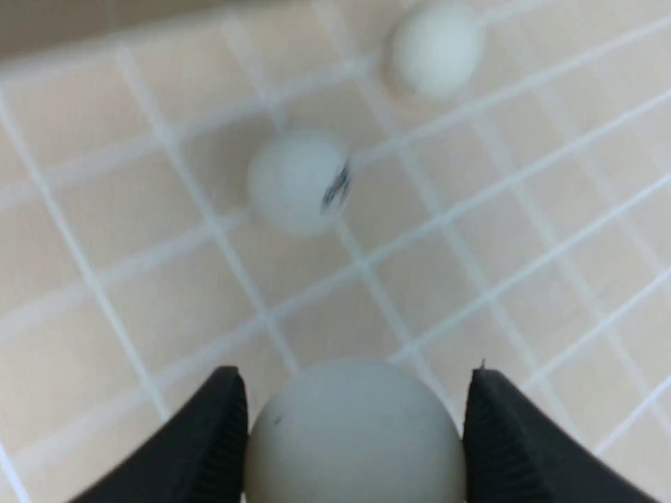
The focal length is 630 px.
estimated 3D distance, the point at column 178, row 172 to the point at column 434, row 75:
0.125 m
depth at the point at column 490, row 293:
0.279 m
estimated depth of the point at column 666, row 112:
0.357 m
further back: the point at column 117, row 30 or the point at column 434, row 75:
The point at column 434, row 75
